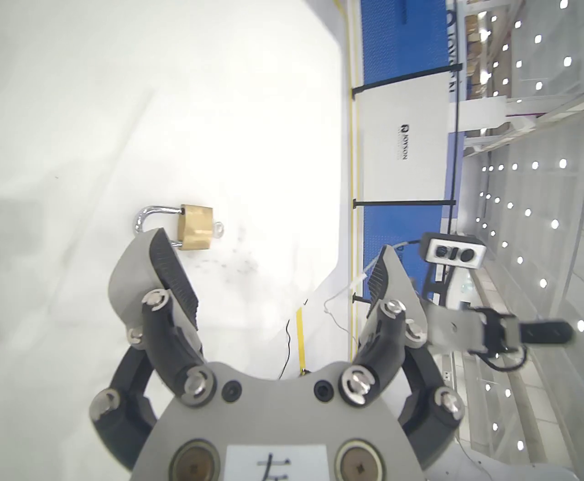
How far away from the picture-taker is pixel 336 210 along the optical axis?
61.0 cm

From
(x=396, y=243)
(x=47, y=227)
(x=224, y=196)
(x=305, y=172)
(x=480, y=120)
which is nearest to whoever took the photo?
(x=47, y=227)

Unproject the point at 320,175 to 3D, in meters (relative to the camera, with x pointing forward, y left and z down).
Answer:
(0.488, -0.082, -0.146)

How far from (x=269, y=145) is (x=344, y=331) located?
3.57 metres

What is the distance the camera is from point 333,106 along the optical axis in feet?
1.64

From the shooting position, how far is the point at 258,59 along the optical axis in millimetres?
275

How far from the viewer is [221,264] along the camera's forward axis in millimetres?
263

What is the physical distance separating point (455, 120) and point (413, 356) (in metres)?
3.10

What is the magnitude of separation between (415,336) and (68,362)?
225mm

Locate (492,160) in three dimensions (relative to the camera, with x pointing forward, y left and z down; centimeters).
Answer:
(485.9, -495.2, -189.8)

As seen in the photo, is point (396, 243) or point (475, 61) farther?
point (475, 61)

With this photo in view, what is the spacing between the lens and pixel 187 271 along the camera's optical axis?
0.23 meters

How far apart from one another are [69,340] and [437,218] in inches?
119.47

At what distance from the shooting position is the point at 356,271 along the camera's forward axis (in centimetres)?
334.2

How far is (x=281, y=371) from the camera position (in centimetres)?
181.0

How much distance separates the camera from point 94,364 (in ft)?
0.53

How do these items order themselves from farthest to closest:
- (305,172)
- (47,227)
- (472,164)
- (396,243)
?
(472,164)
(396,243)
(305,172)
(47,227)

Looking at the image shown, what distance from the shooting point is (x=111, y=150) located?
0.16m

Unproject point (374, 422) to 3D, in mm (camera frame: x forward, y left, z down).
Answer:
(52, -23, 46)

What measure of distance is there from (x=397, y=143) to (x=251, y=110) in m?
2.73

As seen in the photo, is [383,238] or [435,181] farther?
[383,238]

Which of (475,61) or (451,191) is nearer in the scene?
(451,191)

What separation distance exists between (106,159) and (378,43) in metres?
3.25
